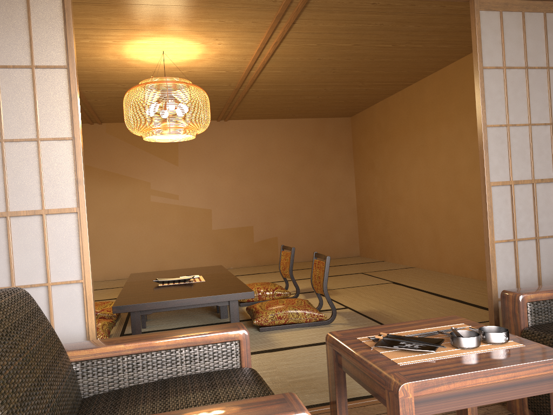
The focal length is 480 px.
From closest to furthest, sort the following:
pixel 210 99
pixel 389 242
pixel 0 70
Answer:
pixel 0 70 < pixel 210 99 < pixel 389 242

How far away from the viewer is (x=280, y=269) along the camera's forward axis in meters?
5.34

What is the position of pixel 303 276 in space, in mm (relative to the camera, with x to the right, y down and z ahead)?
(373, 817, 6544)

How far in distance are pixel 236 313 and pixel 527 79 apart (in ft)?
7.94

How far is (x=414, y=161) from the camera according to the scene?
6547 mm

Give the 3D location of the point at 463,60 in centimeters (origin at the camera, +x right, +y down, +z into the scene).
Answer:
(210, -176, 536)

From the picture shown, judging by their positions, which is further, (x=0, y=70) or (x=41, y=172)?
(x=0, y=70)

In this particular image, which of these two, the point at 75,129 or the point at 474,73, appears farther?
the point at 474,73

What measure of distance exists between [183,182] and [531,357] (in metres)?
7.03

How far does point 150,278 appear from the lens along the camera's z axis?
467cm

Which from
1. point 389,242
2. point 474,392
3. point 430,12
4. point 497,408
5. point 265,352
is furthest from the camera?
point 389,242

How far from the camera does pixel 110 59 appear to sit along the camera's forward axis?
15.2 ft

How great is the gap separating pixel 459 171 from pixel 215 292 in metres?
3.45

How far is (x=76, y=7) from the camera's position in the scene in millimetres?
3471

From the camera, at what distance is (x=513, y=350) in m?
1.36

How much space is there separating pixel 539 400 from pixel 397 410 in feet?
3.55

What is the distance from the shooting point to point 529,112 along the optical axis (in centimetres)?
249

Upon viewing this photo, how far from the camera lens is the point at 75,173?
198cm

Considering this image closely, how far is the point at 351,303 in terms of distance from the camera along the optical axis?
4574mm

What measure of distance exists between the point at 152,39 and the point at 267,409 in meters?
3.88

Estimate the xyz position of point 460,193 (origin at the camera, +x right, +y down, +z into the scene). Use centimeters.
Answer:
(215, -27, 560)

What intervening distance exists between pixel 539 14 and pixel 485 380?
3.38 metres
